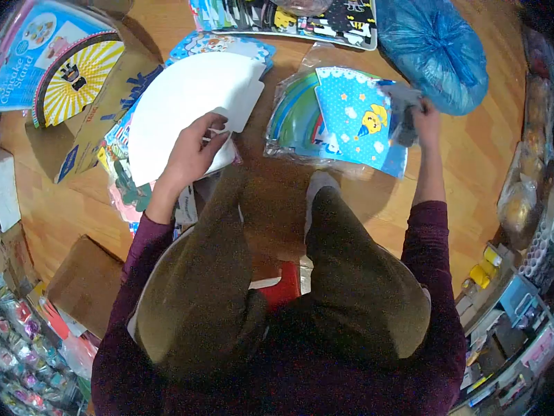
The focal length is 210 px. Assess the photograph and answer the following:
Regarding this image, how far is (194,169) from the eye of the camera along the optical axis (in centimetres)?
28.1

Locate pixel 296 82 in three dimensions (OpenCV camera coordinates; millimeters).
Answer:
(45, -278, 415)

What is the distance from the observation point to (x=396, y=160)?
48.7cm

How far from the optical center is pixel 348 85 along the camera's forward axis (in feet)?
1.33

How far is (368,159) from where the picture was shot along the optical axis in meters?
0.49

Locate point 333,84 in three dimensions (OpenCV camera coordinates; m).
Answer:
(0.129, -0.275, 0.405)

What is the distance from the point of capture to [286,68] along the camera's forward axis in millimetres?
410

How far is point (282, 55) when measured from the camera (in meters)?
0.40

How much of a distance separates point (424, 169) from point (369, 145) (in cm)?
17.2

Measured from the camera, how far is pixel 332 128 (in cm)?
45.3

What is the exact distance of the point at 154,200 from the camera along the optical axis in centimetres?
27.5

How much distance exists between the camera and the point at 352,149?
47.7cm

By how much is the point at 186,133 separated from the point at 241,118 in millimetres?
146

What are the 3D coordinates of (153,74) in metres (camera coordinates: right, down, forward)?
(-0.294, -0.325, 0.373)
